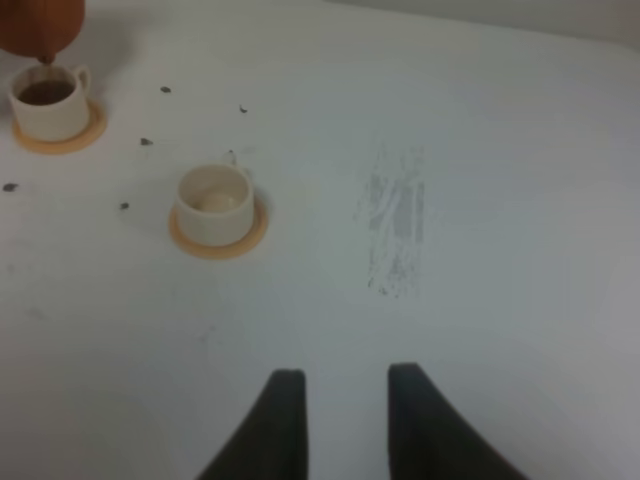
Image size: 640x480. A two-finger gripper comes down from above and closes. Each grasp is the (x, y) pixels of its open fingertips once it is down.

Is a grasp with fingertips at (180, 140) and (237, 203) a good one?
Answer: No

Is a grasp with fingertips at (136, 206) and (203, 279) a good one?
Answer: No

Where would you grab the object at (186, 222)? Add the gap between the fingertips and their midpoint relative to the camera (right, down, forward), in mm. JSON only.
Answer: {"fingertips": [[163, 219], [266, 213]], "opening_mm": 77, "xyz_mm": [-80, -19, 460]}

